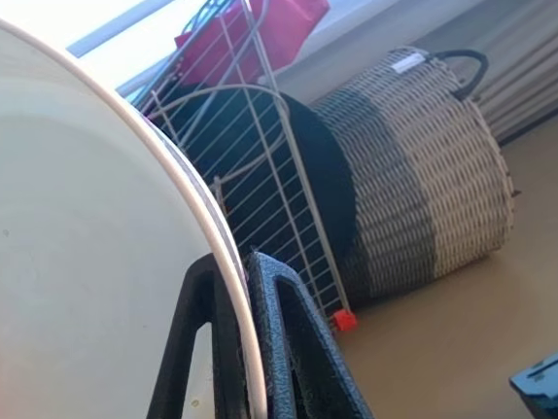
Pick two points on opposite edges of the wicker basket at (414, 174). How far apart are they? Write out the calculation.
Real size ≈ 40.0 cm
Edges: (390, 54), (436, 277)
Size in pixels = √((436 - 390)² + (277 - 54)²) = 228 px
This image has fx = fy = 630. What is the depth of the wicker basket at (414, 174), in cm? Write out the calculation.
Distance = focal length × real size / size in pixels = 630 × 40.0 / 228 = 110.5 cm
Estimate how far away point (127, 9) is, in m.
1.373
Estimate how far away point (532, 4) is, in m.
1.119
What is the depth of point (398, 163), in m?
1.013
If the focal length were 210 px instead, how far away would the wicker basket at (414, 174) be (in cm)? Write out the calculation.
Distance = focal length × real size / size in pixels = 210 × 40.0 / 228 = 36.8 cm
